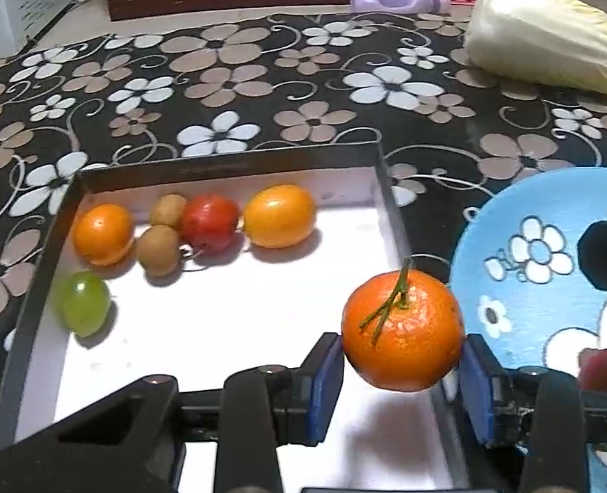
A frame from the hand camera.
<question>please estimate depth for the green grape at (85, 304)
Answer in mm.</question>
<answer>Roughly 235 millimetres.</answer>
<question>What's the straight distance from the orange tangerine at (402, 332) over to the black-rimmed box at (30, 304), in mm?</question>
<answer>Somewhere around 171 millimetres.</answer>
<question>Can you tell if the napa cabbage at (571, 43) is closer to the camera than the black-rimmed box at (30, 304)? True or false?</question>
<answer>False</answer>
